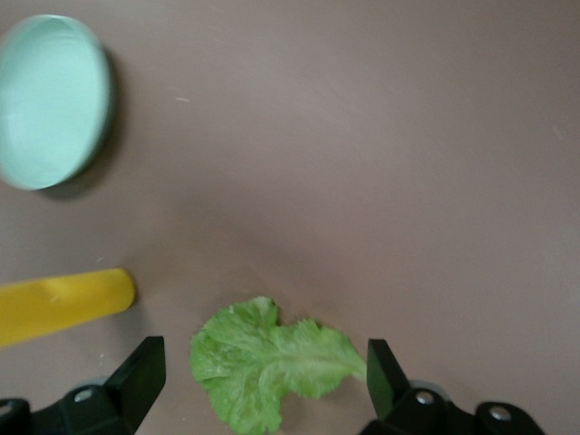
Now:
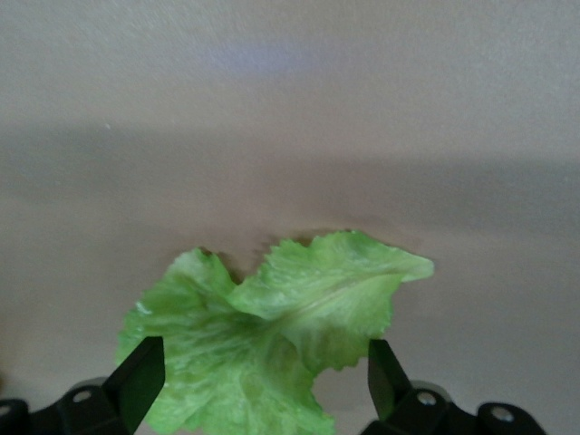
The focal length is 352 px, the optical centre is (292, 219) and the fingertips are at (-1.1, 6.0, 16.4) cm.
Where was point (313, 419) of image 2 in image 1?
[270, 419]
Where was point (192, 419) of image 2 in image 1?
[209, 382]
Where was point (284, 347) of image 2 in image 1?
[279, 372]
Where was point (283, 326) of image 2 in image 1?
[285, 360]
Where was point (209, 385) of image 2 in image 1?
[232, 368]
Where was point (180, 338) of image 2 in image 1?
[238, 334]
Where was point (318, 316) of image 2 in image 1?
[304, 366]
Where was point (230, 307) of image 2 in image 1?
[267, 335]
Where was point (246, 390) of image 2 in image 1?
[246, 383]
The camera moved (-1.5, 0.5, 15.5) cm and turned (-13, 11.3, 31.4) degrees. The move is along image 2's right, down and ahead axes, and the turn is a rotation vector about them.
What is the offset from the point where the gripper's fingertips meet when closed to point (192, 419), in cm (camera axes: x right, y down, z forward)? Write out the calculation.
In image 1: (209, 382)
Lens distortion: small
With the camera's turn undone = (209, 382) rotated by (13, -11.3, -31.4) degrees = (220, 336)
Parallax in y = 336 - 419 = -83 px
Pixels from centre = 336 - 219 = 117 px
Depth = (focal length · move down - pixels from centre · move ahead) / parallax = (352 · 0.5 - 117 · 15.5) / (-83) = (176 - 1813.5) / (-83) = -1637.5 / (-83) = 19.7 cm
Right of the camera ≈ -5.6 cm
Down from the camera ≈ 11.4 cm
From the fingertips = (right, down, depth) - fingertips = (-5.6, 11.4, 19.7) - (-1.1, 6.0, 16.4) = (-4.5, 5.4, 3.3) cm
Between the fingers? no
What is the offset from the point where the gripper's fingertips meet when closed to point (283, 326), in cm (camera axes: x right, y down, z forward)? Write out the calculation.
In image 1: (285, 360)
Lens distortion: small
With the camera's turn undone = (285, 360) rotated by (13, -11.3, -31.4) degrees = (271, 280)
Parallax in y = 280 - 326 = -46 px
Pixels from centre = 280 - 219 = 61 px
Depth = (focal length · move down - pixels from centre · move ahead) / parallax = (352 · 0.5 - 61 · 15.5) / (-46) = (176 - 945.5) / (-46) = -769.5 / (-46) = 16.7 cm
Right of the camera = (x - centre x) · depth / focal length = (283 - 292) · 16.7 / 352 = -0.4 cm
Down from the camera = (y - centre y) · depth / focal length = (326 - 219) · 16.7 / 352 = 5.1 cm
From the fingertips = (right, down, depth) - fingertips = (-0.4, 5.1, 16.7) - (-1.1, 6.0, 16.4) = (0.7, -0.9, 0.3) cm
Between the fingers? yes
